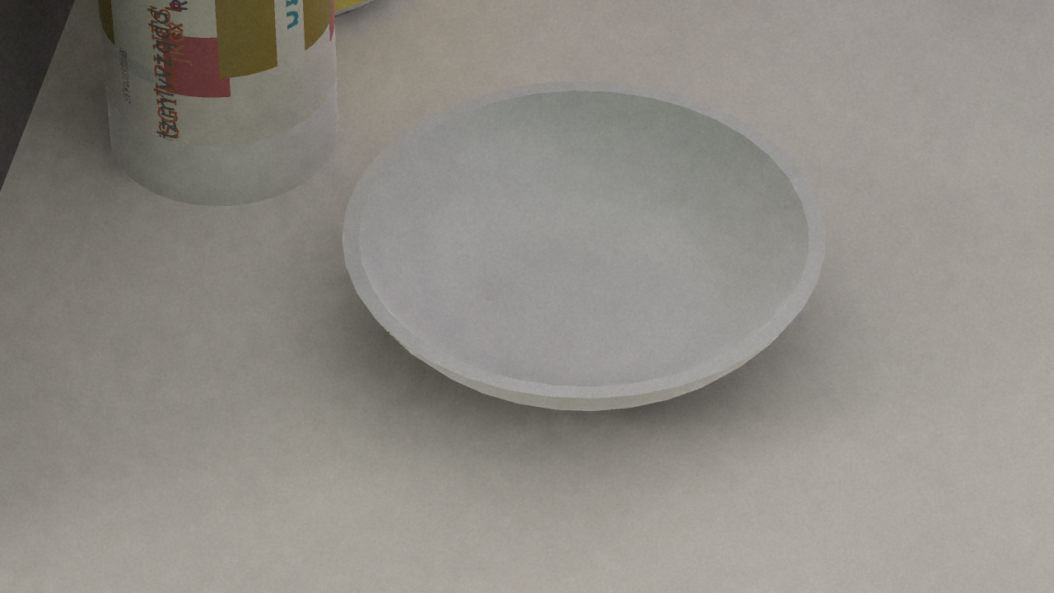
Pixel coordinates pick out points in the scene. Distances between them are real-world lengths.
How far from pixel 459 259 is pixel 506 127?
0.095 ft

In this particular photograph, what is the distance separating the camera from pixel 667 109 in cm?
80.1

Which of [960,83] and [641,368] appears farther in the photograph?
[960,83]

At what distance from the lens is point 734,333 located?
30.37 inches

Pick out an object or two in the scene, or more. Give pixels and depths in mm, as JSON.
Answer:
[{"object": "bowl", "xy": [584, 244], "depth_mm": 795}]

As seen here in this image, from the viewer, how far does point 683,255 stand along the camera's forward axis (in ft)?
2.600

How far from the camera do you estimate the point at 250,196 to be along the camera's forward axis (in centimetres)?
80.9

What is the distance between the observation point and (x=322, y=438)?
2.499 ft

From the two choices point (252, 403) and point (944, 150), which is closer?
point (252, 403)

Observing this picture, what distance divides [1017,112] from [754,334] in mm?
97

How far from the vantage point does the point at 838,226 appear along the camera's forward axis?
805 mm

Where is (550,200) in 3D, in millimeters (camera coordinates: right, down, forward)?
(4, -18, 803)

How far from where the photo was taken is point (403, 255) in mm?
784

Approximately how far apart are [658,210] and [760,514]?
3.06 inches

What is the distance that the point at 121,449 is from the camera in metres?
0.760

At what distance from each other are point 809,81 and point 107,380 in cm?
15.7

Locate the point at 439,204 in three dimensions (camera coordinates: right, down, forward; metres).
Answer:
(-0.016, -0.017, 0.795)
